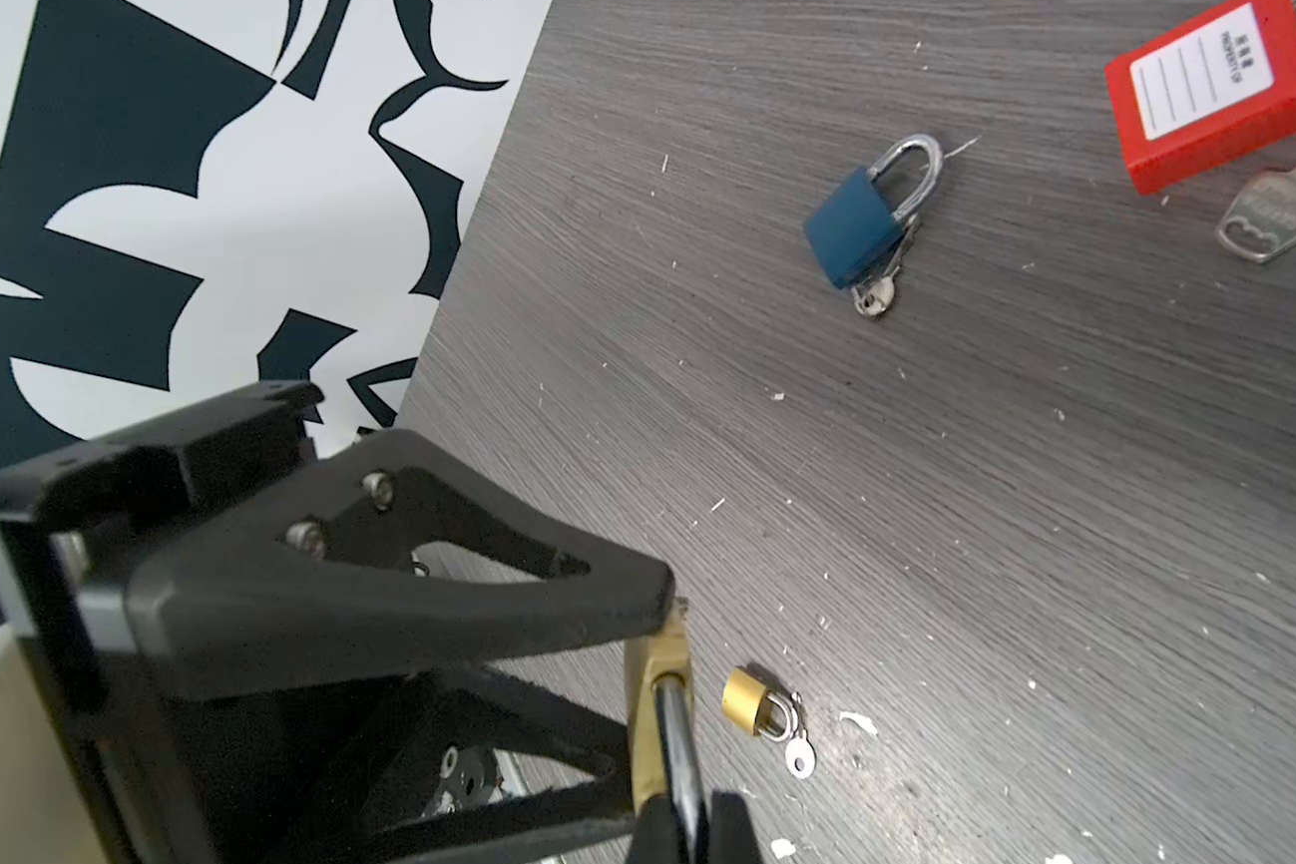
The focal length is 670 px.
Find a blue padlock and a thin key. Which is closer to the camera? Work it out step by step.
Blue padlock: pixel (850, 229), depth ≈ 28.5 cm
Thin key: pixel (1283, 209), depth ≈ 19.2 cm
Comparison: 19.2 < 28.5
Answer: thin key
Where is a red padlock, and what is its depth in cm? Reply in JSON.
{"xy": [1216, 88], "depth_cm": 19.4}
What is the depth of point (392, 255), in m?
0.643
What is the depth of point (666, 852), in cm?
8.0
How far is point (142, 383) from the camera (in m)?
0.570
